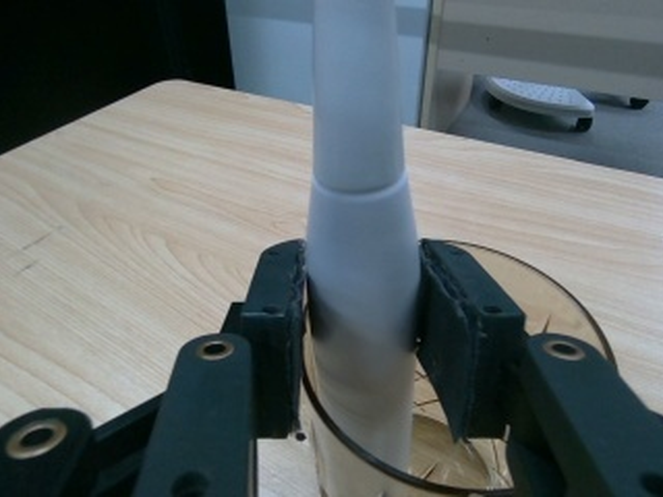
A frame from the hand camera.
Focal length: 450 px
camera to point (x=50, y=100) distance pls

The camera is 1.219 m from point (x=50, y=100).

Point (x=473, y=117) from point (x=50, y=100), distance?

Looks like 1.455 m.

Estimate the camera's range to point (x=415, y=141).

I'd say 0.404 m.

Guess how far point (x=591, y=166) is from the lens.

I'd say 0.366 m.

